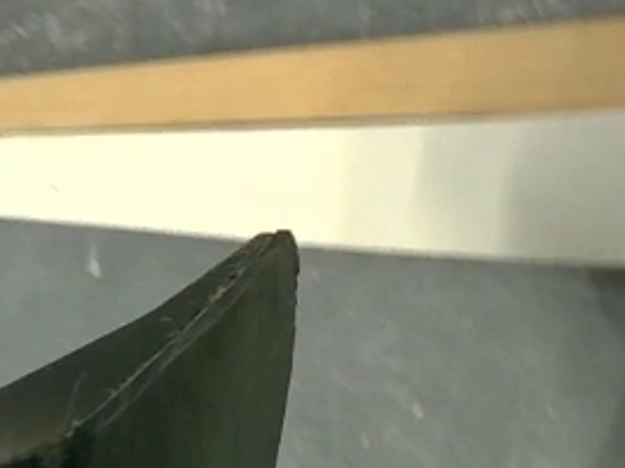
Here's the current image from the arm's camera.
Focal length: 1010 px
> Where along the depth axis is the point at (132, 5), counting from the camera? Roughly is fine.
29 cm
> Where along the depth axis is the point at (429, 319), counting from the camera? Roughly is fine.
20 cm
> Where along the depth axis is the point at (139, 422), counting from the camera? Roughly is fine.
9 cm
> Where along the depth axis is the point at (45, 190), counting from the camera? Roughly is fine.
31 cm
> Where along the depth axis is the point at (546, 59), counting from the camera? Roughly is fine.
16 cm
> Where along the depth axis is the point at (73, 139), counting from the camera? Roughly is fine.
29 cm
